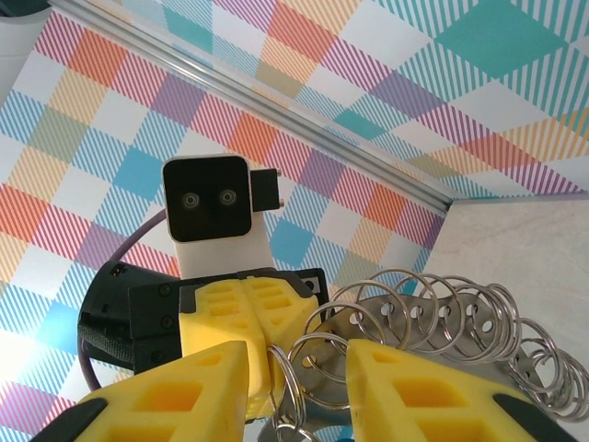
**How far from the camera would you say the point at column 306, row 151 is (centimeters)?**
81.9 centimeters.

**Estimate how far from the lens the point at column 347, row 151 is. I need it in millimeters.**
817 millimeters.

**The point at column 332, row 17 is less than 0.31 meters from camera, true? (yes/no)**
No.

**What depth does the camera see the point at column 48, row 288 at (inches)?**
28.4 inches.

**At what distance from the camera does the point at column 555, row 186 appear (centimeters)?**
57.3 centimeters.

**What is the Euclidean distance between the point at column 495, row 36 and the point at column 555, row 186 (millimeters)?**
340 millimeters.

